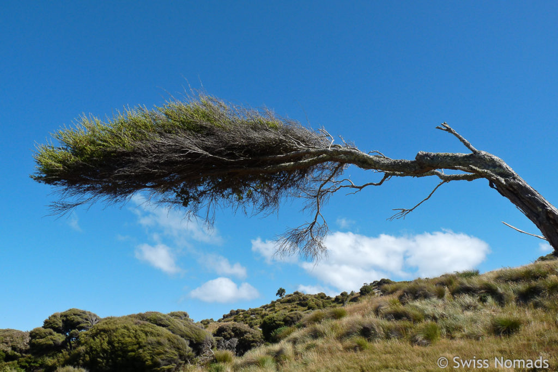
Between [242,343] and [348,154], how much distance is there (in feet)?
30.8

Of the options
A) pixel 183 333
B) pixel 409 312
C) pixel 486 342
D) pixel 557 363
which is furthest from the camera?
pixel 183 333

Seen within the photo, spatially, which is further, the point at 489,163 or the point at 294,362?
the point at 294,362

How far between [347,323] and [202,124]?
6561 millimetres

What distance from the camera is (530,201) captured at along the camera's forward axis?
444 centimetres

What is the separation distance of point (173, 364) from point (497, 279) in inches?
386

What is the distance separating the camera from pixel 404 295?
1116cm

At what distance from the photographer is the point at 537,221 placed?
4375mm

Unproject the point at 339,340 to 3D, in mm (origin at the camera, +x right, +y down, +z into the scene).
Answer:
(1532, 3937, 8430)

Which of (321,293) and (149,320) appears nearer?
(149,320)

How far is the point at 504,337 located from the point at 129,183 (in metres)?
7.96

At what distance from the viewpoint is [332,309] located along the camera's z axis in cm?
1181

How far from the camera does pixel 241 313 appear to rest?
2473 centimetres

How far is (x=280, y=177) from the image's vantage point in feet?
23.8

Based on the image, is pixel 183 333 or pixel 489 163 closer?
pixel 489 163

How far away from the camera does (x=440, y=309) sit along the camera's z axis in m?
8.59

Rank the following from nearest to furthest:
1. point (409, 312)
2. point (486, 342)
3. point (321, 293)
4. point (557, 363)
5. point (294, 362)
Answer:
point (557, 363) → point (486, 342) → point (294, 362) → point (409, 312) → point (321, 293)

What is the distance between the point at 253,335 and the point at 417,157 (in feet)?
32.8

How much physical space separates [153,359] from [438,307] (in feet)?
25.8

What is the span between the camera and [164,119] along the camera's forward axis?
286 inches

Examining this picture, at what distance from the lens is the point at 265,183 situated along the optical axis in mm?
7320

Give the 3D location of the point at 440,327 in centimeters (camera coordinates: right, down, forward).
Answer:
(368, 322, 757)

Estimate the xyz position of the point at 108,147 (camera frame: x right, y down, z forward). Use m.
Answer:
(-3.56, -0.80, 6.91)
